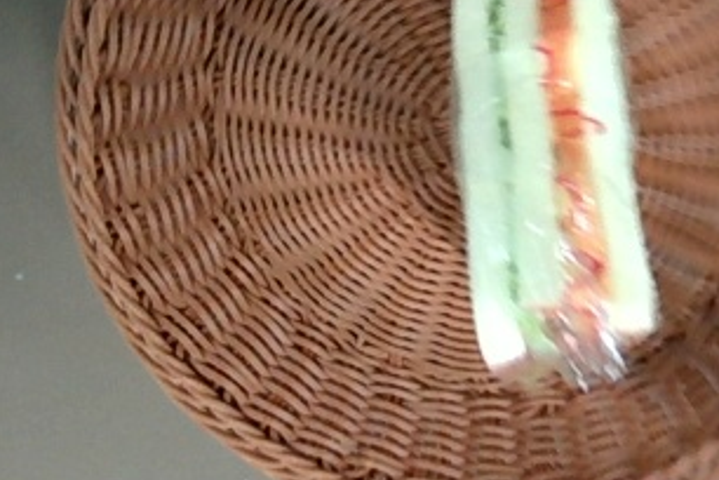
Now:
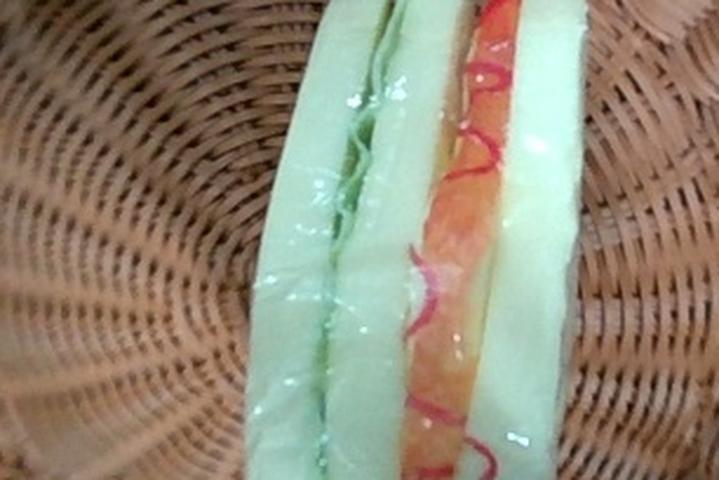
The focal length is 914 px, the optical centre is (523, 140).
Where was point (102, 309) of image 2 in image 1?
[332, 187]
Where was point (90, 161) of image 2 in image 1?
[300, 84]
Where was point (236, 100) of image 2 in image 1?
[386, 10]
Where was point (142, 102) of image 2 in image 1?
[325, 32]
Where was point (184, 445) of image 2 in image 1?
[411, 272]
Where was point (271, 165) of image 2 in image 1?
[423, 46]
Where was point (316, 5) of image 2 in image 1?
out of view
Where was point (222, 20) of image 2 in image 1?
out of view
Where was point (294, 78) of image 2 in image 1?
out of view
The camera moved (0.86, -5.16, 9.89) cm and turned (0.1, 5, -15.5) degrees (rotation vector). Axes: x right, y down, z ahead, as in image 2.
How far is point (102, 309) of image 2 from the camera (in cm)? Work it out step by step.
In image 1: (332, 187)
Lens distortion: small
Corrected for the turn = (332, 187) rotated by (-0.1, -5, 15.5) degrees = (242, 125)
Disparity in y = 125 - 309 = -184 px
Pixels from centre = 125 - 140 = -15 px
Depth = (focal length · move down - pixels from centre · move ahead) / disparity = (914 · (-5.16) - (-15) · 9.89) / (-184) = (-4716.24 - (-148.35)) / (-184) = -4567.89 / (-184) = 24.8 cm
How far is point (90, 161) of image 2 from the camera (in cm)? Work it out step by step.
In image 1: (300, 84)
Lens distortion: small
Corrected for the turn = (300, 84) rotated by (-0.1, -5, 15.5) degrees = (238, 14)
Disparity in x = 238 - 90 = 148 px
Pixels from centre = 238 - 523 = -285 px
Depth = (focal length · move right - pixels from centre · move ahead) / disparity = (914 · 0.86 - (-285) · 9.89) / 148 = (786.04 - (-2818.65)) / 148 = 3604.69 / 148 = 24.4 cm
